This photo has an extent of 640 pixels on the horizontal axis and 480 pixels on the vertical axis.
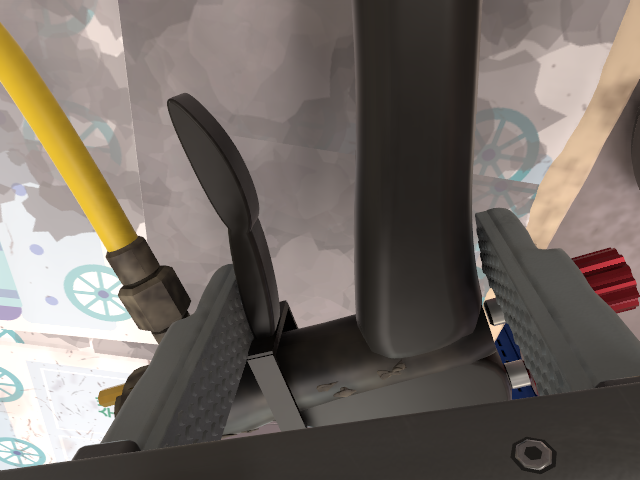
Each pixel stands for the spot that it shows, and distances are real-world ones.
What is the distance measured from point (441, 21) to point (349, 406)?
11.0 centimetres

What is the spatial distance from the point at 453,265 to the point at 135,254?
90 mm

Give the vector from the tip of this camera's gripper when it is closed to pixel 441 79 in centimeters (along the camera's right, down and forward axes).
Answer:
(1.3, -4.3, -4.8)

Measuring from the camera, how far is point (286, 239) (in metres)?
0.237

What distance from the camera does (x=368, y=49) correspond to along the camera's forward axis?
105 mm

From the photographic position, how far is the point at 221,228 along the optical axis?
235 mm

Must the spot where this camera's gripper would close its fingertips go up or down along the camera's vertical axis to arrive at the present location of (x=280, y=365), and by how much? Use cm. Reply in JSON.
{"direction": "down", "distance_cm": 3.1}

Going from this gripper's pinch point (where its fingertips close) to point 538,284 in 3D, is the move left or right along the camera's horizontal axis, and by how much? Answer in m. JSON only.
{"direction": "right", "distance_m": 0.033}

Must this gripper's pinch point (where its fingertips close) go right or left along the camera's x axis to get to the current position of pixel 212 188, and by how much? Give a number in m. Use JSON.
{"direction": "left", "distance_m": 0.042}

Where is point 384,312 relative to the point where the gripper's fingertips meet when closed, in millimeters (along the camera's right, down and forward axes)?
(5, 12, -21)

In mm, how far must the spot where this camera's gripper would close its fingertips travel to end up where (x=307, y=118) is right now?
78

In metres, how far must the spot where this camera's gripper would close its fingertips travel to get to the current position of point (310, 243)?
0.088

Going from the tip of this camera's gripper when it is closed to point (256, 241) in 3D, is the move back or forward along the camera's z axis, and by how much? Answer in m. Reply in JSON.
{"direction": "back", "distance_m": 0.018}

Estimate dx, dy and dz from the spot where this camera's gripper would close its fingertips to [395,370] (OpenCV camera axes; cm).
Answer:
(0.9, 3.0, -1.4)

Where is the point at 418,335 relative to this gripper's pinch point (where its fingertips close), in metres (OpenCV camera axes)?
(0.014, 0.019, -0.020)

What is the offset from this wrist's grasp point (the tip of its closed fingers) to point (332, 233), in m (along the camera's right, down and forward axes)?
(-0.007, -0.011, 0.082)

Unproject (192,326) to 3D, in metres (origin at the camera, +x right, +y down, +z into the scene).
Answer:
(-0.033, 0.023, 0.124)

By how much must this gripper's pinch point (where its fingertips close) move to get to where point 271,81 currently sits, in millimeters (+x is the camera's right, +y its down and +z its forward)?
(-33, -72, 39)

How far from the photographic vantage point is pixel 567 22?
0.175m
